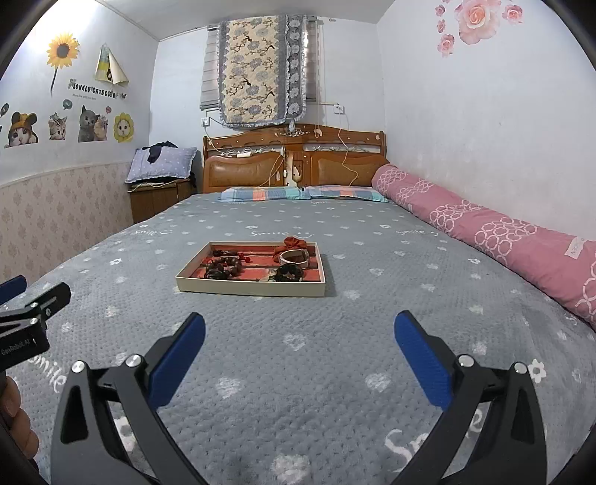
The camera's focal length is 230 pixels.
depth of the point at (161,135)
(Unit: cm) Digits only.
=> 191.5
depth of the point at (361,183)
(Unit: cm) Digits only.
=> 192.5
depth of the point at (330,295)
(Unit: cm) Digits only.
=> 46.2
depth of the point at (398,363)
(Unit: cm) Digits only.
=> 27.4
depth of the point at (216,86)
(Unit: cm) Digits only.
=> 176.0
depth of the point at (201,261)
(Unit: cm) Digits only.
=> 59.2
